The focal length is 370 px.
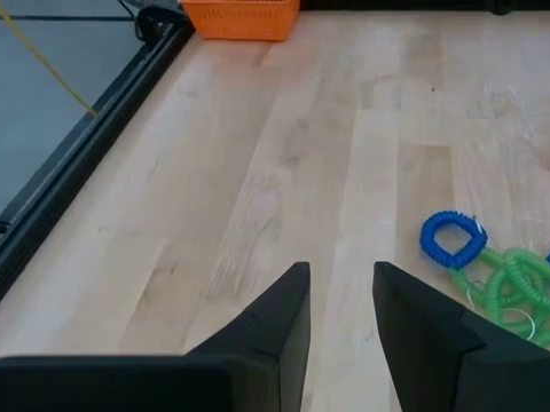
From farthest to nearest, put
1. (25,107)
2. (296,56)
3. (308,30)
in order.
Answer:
1. (25,107)
2. (308,30)
3. (296,56)

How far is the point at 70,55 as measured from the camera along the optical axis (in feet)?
7.913

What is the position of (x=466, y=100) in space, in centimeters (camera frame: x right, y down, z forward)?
(20.5, -11.3, 38.1)

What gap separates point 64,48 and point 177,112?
2550 millimetres

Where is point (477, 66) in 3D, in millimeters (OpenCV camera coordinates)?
(237, -163, 416)

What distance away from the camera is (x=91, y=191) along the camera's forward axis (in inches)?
14.56

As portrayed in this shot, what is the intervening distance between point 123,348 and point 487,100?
410mm

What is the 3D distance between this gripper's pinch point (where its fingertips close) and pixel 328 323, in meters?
0.158

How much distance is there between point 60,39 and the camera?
8.427 ft

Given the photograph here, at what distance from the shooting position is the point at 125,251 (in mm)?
318

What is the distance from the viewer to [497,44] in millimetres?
439

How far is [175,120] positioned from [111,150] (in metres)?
0.074

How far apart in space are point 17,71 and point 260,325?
2.886 metres

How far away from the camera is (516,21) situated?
467 mm

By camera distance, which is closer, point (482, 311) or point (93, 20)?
point (482, 311)

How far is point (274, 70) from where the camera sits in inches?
18.26

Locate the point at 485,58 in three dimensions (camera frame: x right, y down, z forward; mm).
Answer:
(251, -176, 424)

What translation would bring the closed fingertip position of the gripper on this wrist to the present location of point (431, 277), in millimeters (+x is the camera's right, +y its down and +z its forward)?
(96, 32, 155)

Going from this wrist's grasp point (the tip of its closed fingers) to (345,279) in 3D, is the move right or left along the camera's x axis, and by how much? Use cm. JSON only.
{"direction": "right", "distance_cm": 3.4}

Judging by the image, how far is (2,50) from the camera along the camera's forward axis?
8.353 ft

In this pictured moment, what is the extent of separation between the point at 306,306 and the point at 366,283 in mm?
196

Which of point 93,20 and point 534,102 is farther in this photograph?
point 93,20

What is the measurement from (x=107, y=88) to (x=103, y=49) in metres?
0.477

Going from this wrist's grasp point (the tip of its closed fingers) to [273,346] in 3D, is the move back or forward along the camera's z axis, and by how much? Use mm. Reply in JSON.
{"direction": "back", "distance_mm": 48}

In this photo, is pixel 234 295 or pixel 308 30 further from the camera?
pixel 308 30

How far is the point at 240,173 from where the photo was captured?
35.8 cm

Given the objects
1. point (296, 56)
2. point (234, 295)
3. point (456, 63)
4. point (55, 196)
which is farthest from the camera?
point (296, 56)
